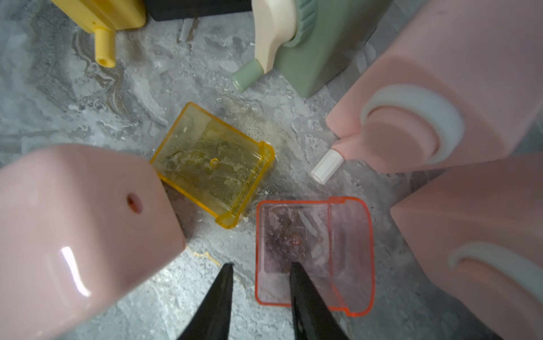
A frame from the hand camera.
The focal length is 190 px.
the grey marbled tabletop at (88, 97) depth value:
13.8 centimeters
distance the grey marbled tabletop at (88, 97) to pixel (138, 66):
4.1 centimeters
pixel (327, 185) z-depth:
13.3 centimeters
pixel (452, 223) depth estimate:
8.5 centimeters
